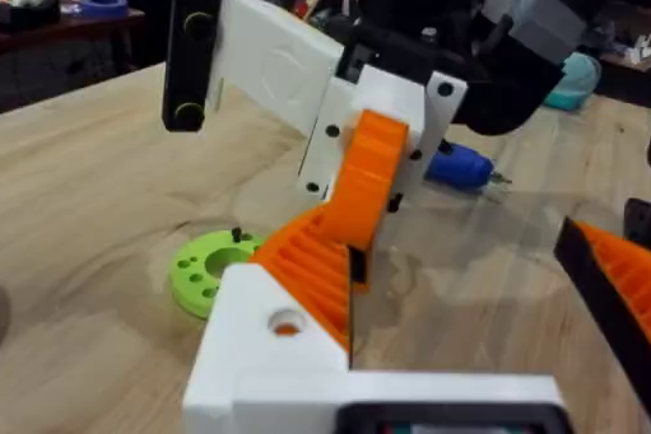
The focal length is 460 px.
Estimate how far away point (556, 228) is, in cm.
49.7
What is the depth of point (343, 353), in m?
0.104
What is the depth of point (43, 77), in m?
2.147
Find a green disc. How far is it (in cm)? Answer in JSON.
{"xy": [212, 251], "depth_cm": 36.8}
